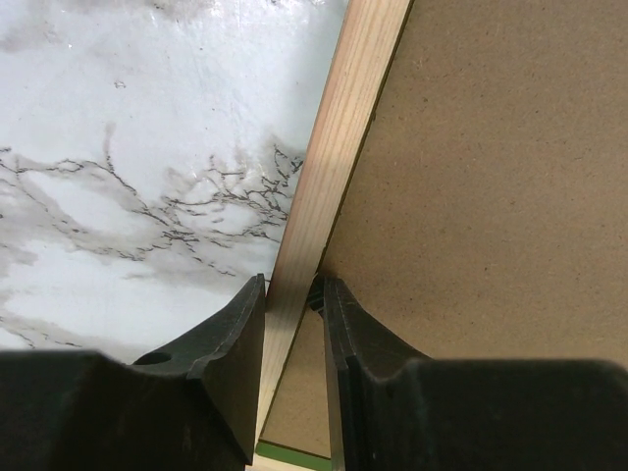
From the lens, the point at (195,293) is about 17 cm away.
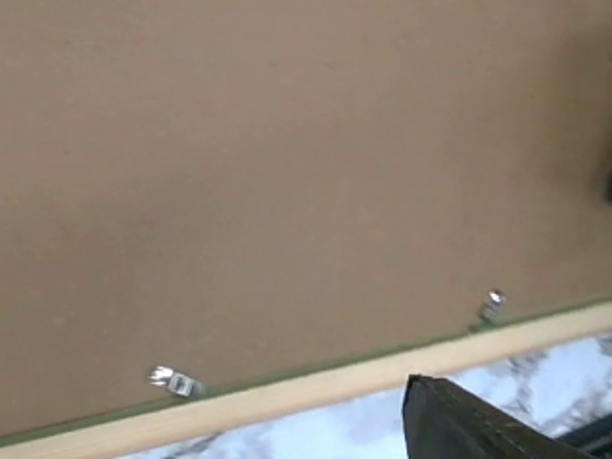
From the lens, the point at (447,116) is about 36 cm away.
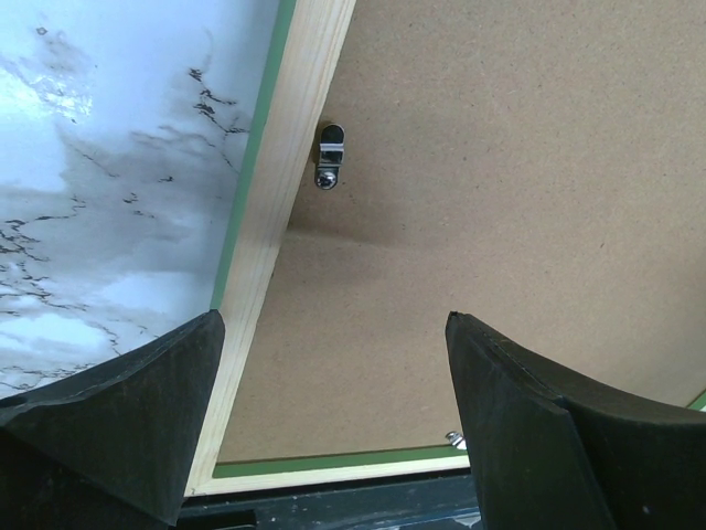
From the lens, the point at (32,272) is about 15 cm away.
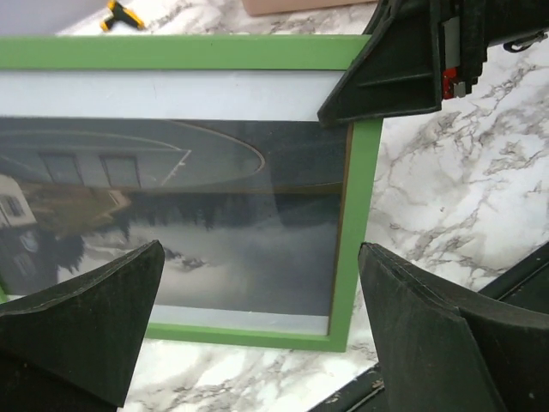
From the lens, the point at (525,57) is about 50 cm away.
